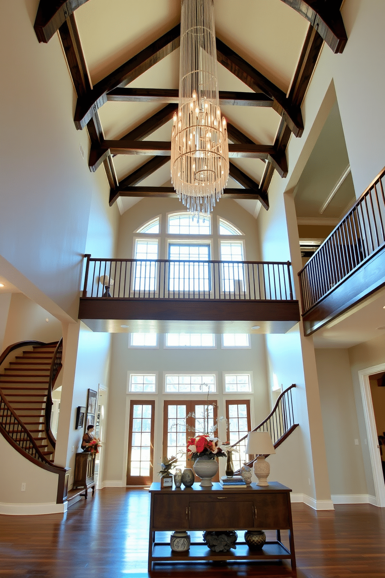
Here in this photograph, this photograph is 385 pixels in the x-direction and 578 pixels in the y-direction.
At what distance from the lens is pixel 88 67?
6730 millimetres

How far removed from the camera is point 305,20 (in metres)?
6.19

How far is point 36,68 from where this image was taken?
198 inches

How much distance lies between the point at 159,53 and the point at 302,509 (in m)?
8.61

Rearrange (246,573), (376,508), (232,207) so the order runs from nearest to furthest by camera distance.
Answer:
(246,573) → (376,508) → (232,207)

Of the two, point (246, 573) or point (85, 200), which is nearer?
point (246, 573)

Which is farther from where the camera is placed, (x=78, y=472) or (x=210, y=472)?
(x=78, y=472)

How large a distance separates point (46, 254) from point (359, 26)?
520cm

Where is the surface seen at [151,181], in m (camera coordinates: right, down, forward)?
(-1.21, -3.13, 11.16)

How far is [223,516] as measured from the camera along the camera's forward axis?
3.79 metres

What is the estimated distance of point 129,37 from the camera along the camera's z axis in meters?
6.85

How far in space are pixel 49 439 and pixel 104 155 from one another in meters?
5.79

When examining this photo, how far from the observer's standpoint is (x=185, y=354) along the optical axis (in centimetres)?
1052

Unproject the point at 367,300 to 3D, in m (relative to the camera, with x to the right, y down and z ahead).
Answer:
(2.15, 0.14, 4.68)

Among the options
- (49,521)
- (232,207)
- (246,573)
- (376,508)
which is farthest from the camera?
(232,207)

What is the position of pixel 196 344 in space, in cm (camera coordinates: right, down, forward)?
(12, 154, 1066)

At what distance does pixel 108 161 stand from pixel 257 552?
26.4ft

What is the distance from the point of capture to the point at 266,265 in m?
10.9

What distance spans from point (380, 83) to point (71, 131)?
4835 mm

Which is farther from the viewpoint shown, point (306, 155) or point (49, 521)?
point (306, 155)

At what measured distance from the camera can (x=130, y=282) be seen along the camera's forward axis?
7.30 m

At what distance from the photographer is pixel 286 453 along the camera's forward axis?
7164mm

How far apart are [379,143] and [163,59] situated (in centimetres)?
535
